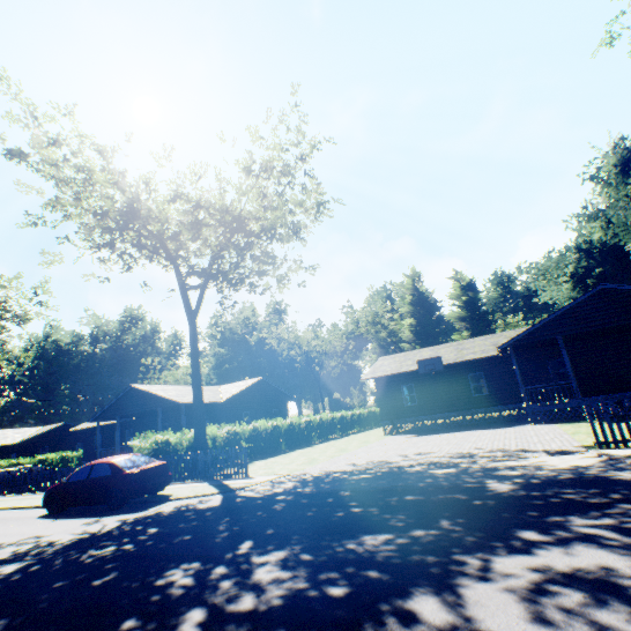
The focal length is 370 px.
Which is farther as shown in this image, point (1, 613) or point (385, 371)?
point (385, 371)

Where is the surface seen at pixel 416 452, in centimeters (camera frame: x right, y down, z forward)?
(433, 591, 1600)

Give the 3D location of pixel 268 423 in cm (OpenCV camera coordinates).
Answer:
(-353, 812, 2764)

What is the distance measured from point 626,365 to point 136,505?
27.7 m

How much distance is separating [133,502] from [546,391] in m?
24.8

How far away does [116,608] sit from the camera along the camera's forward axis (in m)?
4.71

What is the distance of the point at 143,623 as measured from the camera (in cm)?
422

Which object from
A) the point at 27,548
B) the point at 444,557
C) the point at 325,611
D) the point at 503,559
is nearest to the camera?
the point at 325,611

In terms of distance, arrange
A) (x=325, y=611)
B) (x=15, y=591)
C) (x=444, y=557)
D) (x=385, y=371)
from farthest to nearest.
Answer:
(x=385, y=371), (x=15, y=591), (x=444, y=557), (x=325, y=611)

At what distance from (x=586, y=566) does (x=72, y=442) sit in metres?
67.2

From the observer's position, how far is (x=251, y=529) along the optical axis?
24.4 ft

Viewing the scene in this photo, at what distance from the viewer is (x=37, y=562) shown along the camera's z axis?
7288 millimetres

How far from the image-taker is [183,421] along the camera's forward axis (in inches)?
1082

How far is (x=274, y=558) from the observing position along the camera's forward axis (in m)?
5.68

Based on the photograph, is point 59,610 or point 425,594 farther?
point 59,610

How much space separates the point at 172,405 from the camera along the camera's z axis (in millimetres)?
28245

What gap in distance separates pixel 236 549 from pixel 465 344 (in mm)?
27765

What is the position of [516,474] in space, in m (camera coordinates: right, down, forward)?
(4.78, 3.81, 8.93)

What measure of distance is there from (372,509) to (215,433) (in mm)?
16744

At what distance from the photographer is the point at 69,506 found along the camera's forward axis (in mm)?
13099

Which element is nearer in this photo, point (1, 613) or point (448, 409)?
point (1, 613)

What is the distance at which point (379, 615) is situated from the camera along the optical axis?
3715 millimetres

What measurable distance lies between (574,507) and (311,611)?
4.70 m
